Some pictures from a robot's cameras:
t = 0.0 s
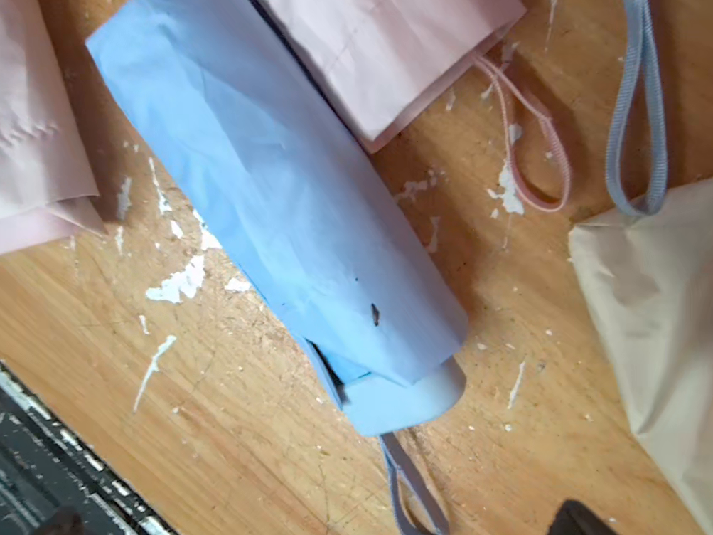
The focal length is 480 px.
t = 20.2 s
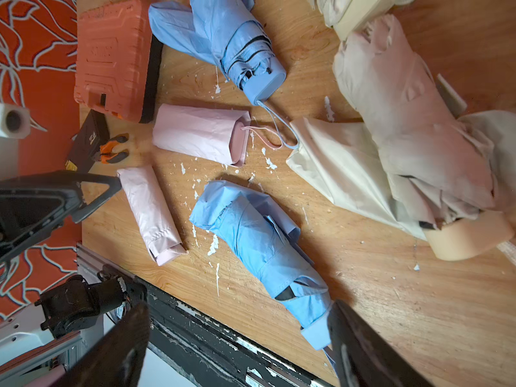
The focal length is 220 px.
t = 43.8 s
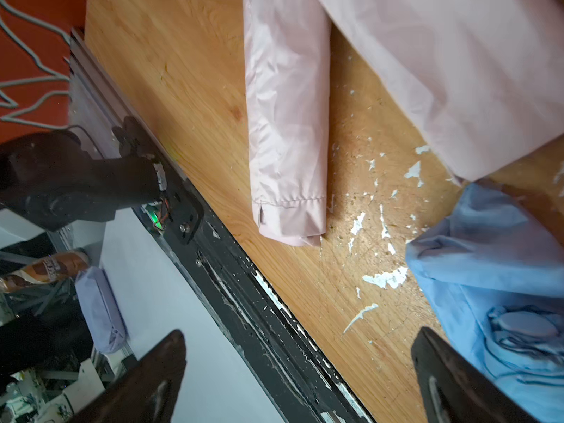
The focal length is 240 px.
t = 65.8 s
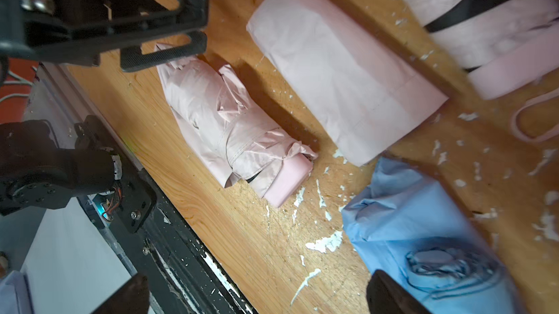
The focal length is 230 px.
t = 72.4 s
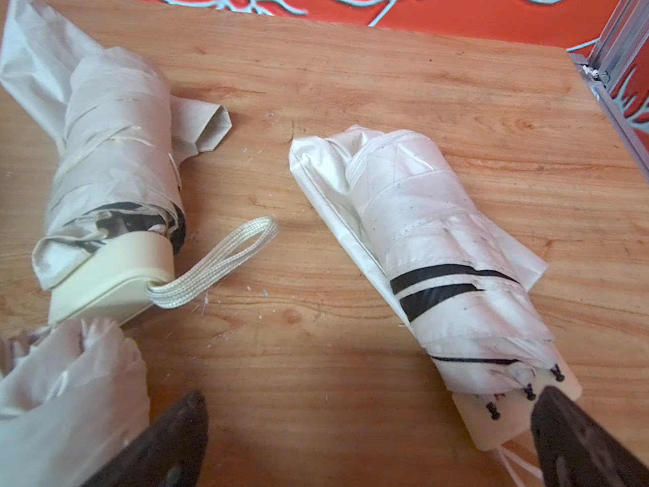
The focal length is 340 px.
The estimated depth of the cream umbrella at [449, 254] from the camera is 0.162 m.
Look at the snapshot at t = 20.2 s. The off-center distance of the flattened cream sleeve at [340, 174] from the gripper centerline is 0.097 m right.
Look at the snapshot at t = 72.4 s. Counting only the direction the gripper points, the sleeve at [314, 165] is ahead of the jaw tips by 0.154 m.
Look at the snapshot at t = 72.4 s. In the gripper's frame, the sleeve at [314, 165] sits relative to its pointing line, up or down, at 0.013 m up.
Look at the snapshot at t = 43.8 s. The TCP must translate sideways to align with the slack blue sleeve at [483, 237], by 0.100 m right.
